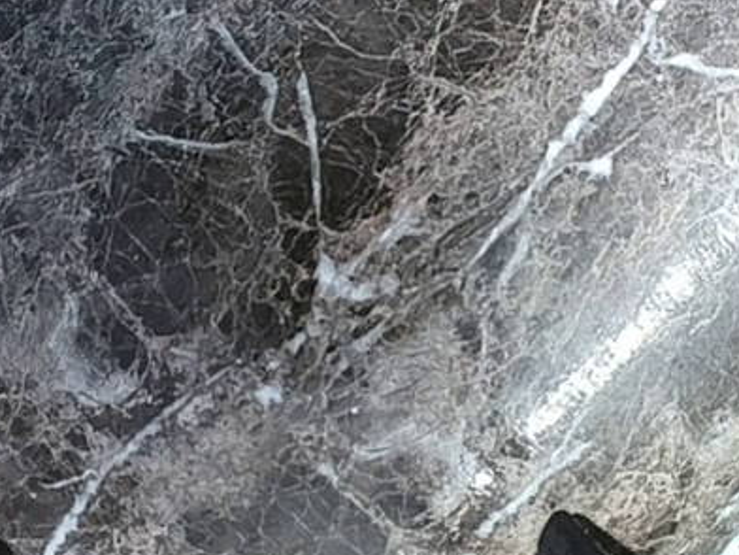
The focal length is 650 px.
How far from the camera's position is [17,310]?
20.5 cm

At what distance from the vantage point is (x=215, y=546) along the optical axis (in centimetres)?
21.3

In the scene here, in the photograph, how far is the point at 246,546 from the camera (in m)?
0.212

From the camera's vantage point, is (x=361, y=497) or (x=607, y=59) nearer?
(x=607, y=59)

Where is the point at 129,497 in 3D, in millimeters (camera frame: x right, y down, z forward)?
(-84, 81, 212)

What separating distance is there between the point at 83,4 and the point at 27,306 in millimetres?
108

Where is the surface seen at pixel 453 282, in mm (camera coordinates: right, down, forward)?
(25, 2, 195)

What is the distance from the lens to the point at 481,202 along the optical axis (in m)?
0.191

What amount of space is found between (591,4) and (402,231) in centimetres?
9.2

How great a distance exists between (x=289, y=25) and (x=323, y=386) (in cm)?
11.2

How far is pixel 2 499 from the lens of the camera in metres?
0.217

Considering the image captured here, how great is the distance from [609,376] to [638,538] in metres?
0.063

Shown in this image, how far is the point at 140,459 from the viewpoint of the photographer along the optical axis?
0.689ft

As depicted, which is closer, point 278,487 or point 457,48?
point 457,48

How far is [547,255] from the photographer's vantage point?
7.55 inches

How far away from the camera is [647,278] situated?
0.191 m

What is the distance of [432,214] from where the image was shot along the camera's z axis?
0.192m

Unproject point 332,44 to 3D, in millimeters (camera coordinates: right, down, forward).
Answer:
(-10, -70, 186)

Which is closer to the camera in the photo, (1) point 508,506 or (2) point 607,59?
(2) point 607,59

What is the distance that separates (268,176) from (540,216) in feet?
0.273

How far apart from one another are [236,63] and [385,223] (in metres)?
0.067
